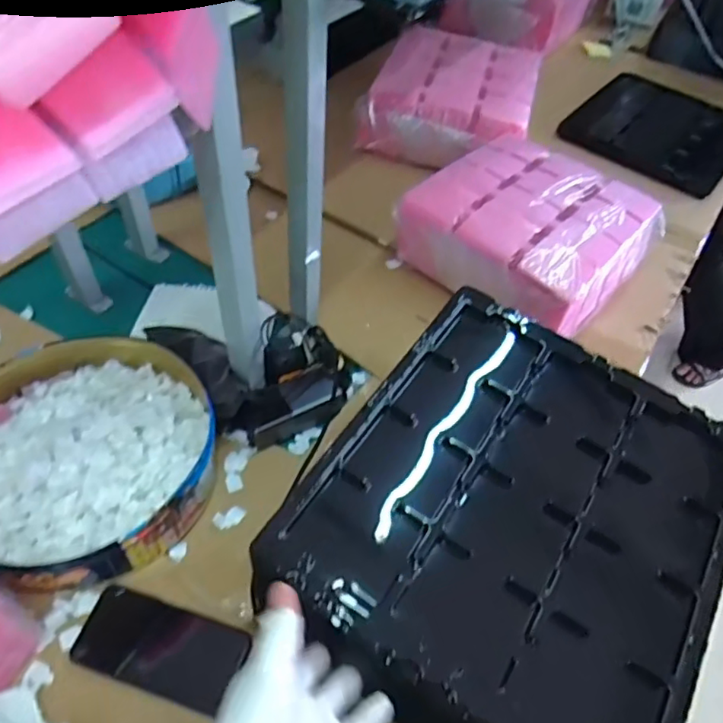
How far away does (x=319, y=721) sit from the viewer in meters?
0.377

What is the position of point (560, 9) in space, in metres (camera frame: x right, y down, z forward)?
(0.455, -0.804, 1.349)

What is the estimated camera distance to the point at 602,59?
142.9 cm

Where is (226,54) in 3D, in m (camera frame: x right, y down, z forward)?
(-0.099, -0.224, 0.431)

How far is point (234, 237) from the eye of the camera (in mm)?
547

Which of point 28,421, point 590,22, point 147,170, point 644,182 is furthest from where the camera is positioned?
point 590,22

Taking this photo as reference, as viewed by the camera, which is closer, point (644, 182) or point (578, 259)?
point (578, 259)

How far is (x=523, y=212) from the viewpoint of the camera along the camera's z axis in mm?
866

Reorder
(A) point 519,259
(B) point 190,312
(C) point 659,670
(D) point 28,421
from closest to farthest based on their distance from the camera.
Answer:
(C) point 659,670 → (D) point 28,421 → (A) point 519,259 → (B) point 190,312

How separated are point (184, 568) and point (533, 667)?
388mm

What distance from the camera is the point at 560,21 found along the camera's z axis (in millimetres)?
1373

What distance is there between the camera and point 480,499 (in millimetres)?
524

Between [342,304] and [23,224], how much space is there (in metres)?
0.617

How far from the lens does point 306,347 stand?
2.510 feet

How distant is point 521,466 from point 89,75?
0.455 meters

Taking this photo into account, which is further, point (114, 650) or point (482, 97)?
point (482, 97)

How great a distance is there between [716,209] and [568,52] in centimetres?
59.8

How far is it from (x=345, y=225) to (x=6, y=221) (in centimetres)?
72.3

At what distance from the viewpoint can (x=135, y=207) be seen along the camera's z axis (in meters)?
0.894

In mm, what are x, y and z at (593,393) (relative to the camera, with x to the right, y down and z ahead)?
(231, 32, 588)

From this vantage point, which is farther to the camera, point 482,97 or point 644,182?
point 644,182

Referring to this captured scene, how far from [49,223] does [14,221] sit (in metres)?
0.021

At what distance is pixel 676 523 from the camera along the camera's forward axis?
524 mm
